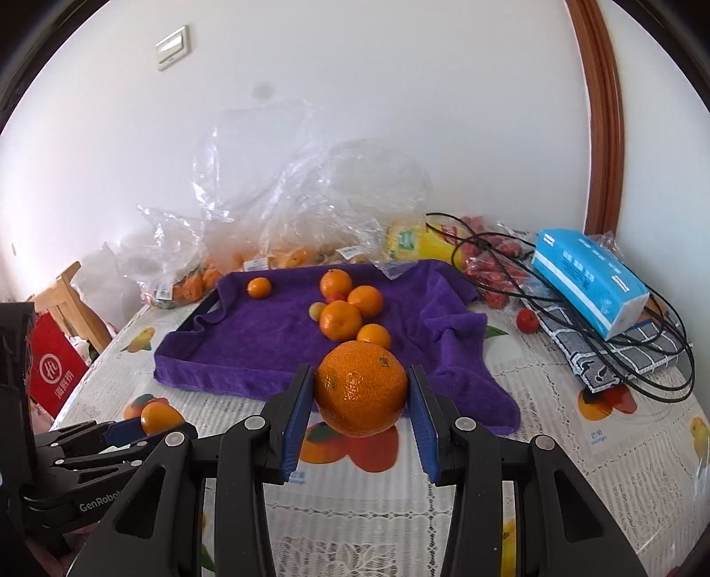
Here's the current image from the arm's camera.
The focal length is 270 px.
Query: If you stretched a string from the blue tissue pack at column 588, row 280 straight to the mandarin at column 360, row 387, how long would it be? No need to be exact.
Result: Just about 28 cm.
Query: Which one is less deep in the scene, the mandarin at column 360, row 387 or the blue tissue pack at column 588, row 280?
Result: The mandarin is nearer.
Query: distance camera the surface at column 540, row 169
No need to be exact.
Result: Depth: 38 cm.
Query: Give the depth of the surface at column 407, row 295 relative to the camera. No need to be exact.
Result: Its depth is about 35 cm.
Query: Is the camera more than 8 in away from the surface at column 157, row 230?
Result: Yes.
